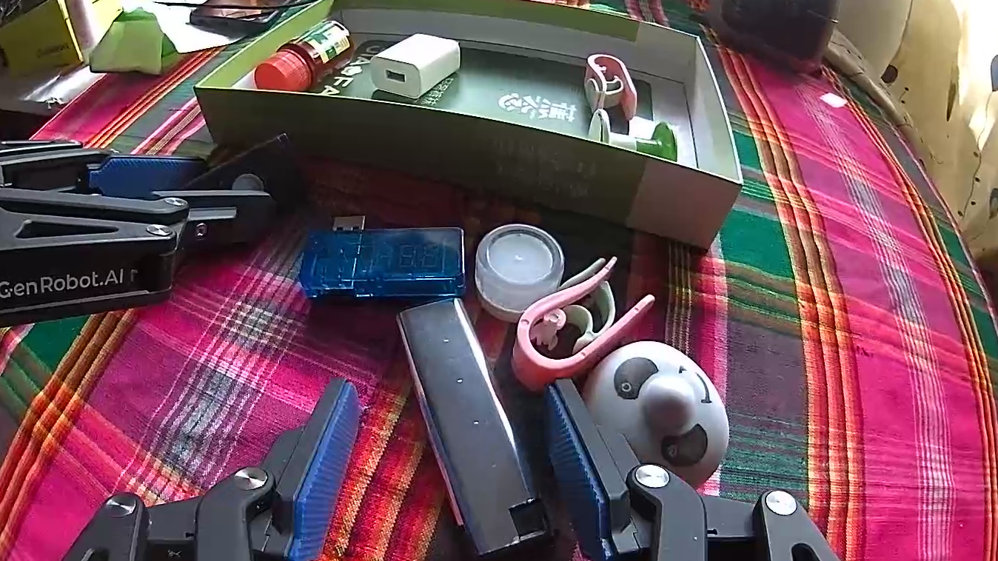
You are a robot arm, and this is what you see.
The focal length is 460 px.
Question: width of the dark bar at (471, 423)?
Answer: 21 millimetres.

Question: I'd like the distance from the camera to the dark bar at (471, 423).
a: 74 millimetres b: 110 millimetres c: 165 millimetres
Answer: b

